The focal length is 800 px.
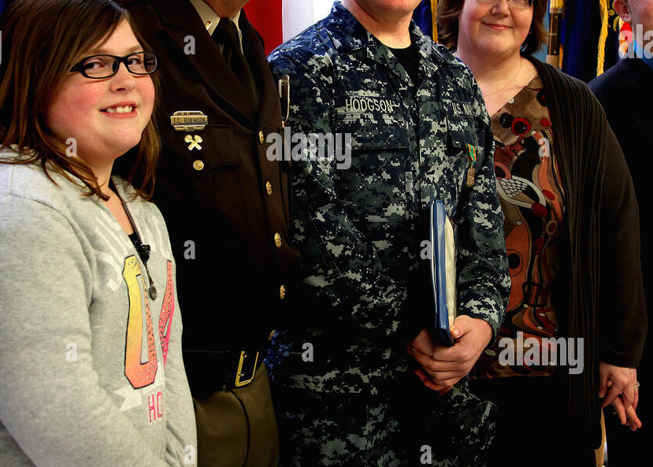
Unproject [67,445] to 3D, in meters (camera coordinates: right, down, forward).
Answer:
(-0.36, 0.30, 1.13)

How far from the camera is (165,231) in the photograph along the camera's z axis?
1.44 m

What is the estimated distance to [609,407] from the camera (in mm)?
2412

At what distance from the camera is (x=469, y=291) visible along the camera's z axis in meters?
1.88

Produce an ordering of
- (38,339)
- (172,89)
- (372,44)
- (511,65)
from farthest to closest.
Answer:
(511,65), (372,44), (172,89), (38,339)

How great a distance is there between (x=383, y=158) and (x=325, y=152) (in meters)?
0.13

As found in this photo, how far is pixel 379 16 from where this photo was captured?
189 centimetres

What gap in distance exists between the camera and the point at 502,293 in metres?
1.93

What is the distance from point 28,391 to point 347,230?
2.70 ft

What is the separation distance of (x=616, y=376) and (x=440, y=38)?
1095 millimetres

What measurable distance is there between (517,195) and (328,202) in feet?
2.17

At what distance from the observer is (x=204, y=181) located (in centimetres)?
156

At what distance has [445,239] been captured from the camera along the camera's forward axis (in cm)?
176

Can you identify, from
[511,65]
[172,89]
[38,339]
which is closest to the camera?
[38,339]

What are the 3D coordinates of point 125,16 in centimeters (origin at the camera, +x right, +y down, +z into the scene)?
(-34, -37, 132)

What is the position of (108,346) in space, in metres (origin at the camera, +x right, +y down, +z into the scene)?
(-0.33, 0.17, 1.22)

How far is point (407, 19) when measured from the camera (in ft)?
6.38

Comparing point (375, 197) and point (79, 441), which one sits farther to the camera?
point (375, 197)

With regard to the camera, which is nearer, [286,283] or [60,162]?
[60,162]

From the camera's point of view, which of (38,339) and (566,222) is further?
(566,222)

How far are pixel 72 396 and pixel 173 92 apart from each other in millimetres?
666

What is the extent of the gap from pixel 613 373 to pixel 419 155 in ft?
3.11

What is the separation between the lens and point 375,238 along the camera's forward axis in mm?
1798
